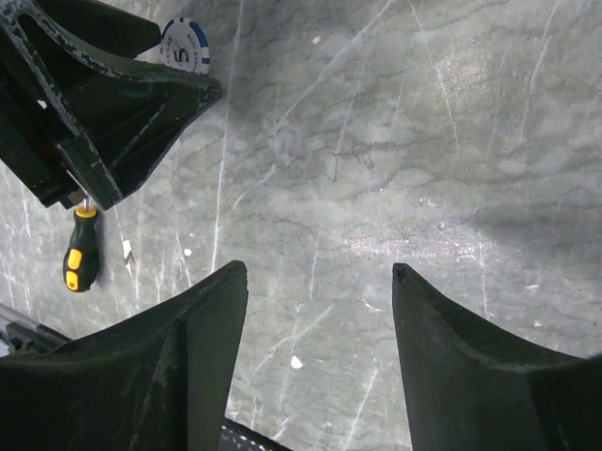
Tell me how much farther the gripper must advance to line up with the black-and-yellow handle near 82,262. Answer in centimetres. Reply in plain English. Moving straight along its axis, the tool tip reaches the level of the black-and-yellow handle near 82,262 after 11.5 centimetres.
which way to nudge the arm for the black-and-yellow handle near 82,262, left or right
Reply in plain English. With the gripper as reference, the black-and-yellow handle near 82,262 sits to the left.
